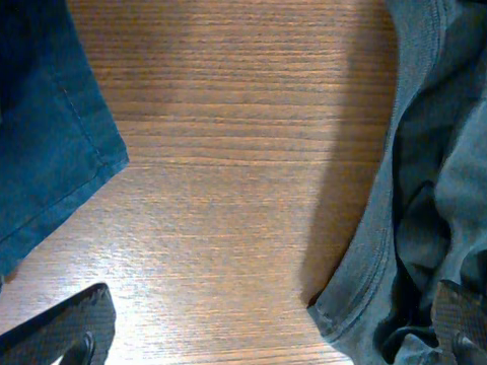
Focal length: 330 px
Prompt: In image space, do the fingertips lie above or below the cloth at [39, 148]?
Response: The fingertips appear below the cloth at [39, 148] in the picture.

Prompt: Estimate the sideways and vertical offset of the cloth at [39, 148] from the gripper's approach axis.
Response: In the gripper's own frame, pointing the fingers straight at the cloth at [39, 148] calls for a shift of 8.5 cm to the left and 3.1 cm up.

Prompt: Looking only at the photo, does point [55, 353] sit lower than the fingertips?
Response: Yes.

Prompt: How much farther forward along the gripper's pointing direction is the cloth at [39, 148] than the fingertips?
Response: Projected onto the approach axis, the distance from the fingertips to the cloth at [39, 148] comes to 4.1 cm.

